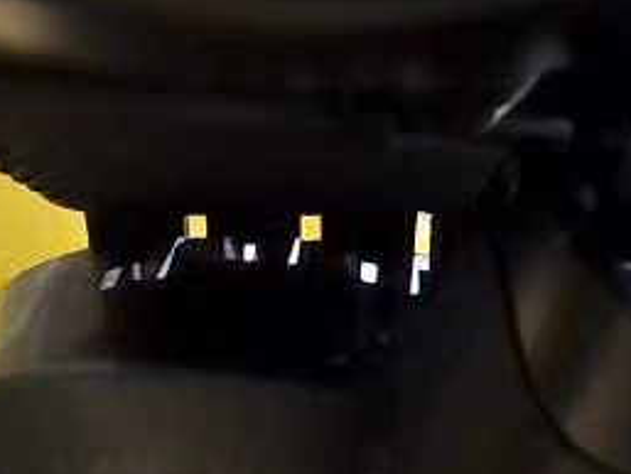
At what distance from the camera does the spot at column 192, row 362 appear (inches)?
~3.3in.

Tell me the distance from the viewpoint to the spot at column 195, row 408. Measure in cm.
~8.5cm.

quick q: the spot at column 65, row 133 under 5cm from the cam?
No.

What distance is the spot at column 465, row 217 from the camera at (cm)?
~7.3cm.

